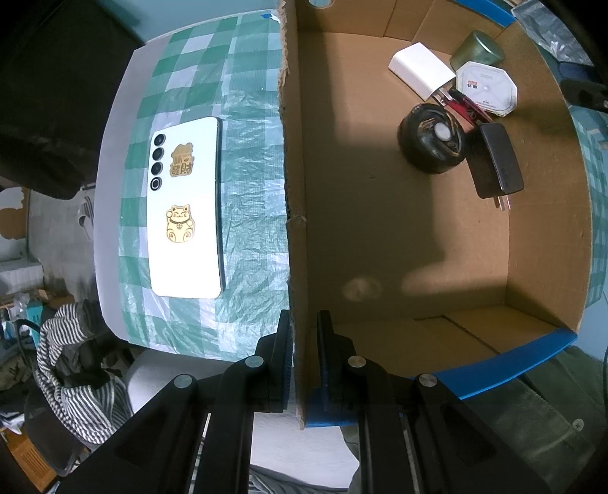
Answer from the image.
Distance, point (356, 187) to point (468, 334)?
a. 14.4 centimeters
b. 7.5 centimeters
a
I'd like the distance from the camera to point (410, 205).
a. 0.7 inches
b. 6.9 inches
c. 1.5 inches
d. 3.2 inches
b
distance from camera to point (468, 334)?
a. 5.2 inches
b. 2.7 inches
a
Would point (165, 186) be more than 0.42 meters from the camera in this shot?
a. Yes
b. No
b
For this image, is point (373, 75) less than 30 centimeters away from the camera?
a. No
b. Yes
b
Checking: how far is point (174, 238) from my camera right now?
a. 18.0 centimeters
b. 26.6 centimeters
a
